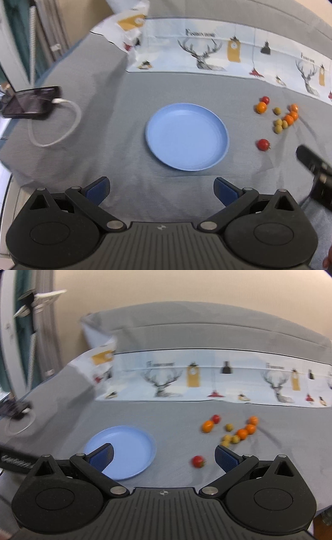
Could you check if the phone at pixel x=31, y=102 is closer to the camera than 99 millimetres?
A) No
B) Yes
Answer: A)
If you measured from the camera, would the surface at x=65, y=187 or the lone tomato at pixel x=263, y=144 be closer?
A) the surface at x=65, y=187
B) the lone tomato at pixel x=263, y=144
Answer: A)
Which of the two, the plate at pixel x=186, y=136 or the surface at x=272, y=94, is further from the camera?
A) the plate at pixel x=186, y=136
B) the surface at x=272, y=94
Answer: B)
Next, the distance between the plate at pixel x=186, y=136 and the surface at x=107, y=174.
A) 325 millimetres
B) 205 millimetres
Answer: B)
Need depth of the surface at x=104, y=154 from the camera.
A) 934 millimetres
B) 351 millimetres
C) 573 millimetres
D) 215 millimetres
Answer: B)
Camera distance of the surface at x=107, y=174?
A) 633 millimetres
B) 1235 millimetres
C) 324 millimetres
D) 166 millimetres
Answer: C)
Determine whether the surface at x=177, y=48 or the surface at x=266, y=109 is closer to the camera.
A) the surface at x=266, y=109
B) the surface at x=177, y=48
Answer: A)
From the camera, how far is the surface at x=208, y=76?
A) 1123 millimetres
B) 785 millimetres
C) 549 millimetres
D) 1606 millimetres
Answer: C)
